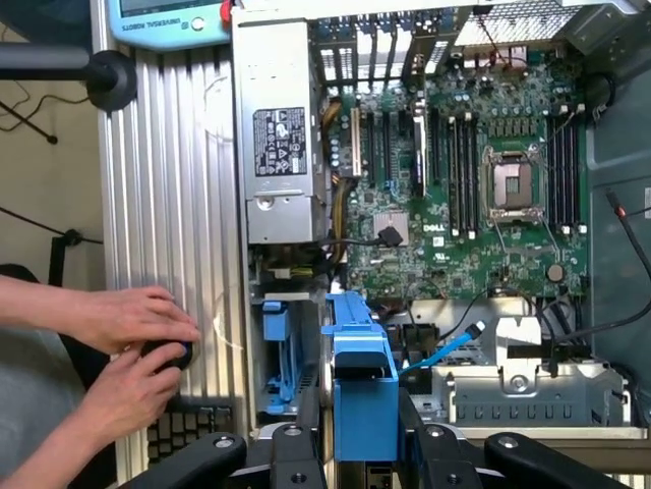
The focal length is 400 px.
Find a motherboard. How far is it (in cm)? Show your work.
Location: (466, 160)
Edge pixels: (454, 66), (463, 297)
Span in the image = sqrt((463 - 454)^2 + (297 - 66)^2) = 231 px
Actual span: about 29.6 cm
Depth = focal length * actual span / span in the image = 400 * 29.6 / 231 = 51.3 cm
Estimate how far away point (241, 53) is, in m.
0.382
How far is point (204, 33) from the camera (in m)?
0.516
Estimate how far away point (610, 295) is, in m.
0.462
